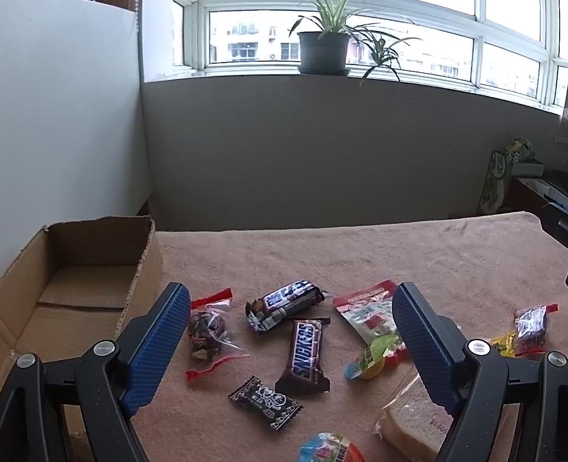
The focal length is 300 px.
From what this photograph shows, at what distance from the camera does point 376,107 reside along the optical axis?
75.6 cm

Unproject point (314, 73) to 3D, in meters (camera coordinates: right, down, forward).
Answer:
(0.079, -0.415, 0.724)

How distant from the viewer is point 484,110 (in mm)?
769

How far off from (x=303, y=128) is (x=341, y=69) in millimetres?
195

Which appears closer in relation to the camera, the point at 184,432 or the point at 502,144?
the point at 184,432

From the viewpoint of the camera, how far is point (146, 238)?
0.328 m

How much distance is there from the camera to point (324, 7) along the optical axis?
0.628 metres

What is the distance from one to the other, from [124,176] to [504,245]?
77.5 cm

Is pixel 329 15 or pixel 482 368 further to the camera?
pixel 329 15

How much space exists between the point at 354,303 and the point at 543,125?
3.780 feet

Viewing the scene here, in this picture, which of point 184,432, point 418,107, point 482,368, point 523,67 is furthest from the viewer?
point 523,67

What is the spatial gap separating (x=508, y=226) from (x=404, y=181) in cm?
48.8

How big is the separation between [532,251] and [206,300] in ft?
1.533

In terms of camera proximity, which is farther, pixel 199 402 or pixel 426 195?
pixel 426 195

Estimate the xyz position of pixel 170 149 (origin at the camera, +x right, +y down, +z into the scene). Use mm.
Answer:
(-317, -220, 776)

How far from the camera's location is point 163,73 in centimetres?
81.4

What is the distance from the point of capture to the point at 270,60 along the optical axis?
53.08 inches

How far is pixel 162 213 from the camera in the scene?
2.874ft

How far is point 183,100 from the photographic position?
710 millimetres

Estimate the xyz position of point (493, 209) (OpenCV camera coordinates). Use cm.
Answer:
(72.5, -5.9, 86.9)

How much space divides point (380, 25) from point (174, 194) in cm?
132.4

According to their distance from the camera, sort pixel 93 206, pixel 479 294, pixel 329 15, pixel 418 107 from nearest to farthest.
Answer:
pixel 479 294
pixel 93 206
pixel 329 15
pixel 418 107

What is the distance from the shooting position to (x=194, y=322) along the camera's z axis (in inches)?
9.66
